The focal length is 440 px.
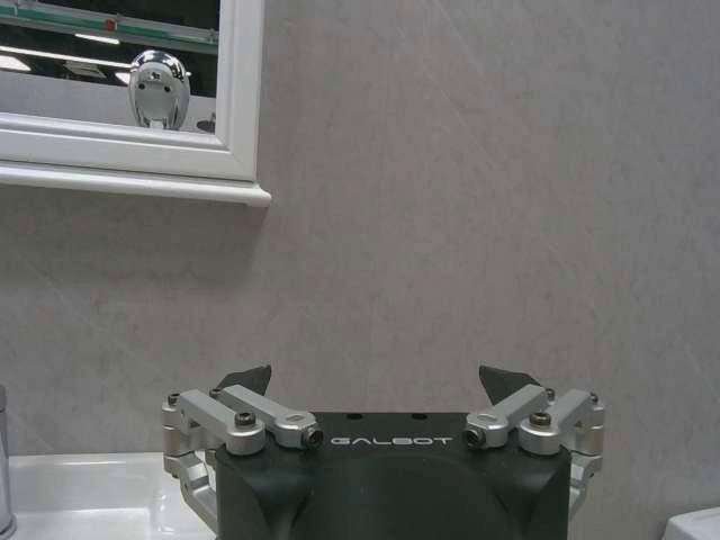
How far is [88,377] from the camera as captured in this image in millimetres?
612

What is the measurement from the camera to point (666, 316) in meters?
0.797

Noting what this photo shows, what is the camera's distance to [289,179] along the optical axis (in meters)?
0.643

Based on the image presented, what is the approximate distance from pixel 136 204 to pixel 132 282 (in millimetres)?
109

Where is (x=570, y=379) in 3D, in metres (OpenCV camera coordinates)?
(0.382, 0.189, 0.772)

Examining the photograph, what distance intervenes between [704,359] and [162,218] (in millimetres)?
983

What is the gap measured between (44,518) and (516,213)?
0.811m

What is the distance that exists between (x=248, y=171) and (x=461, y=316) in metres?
0.408

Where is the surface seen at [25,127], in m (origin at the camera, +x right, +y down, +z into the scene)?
(-0.358, -0.158, 0.474)

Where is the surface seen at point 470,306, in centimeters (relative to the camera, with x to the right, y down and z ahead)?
(19.1, 5.5, 72.0)

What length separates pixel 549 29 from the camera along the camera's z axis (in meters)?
0.697

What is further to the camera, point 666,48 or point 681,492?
point 681,492

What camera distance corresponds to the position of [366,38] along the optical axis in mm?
644

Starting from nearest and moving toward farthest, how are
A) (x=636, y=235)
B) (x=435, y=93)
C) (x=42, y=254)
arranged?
(x=42, y=254), (x=435, y=93), (x=636, y=235)

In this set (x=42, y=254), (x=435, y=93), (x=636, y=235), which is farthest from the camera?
(x=636, y=235)

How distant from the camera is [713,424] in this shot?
33.16 inches

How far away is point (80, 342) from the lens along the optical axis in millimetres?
605

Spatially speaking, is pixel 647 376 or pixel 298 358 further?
pixel 647 376

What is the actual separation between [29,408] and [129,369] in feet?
0.457

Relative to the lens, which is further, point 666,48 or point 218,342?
point 666,48

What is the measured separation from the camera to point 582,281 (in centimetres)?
75.6

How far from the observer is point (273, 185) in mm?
639

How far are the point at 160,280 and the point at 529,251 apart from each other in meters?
0.577
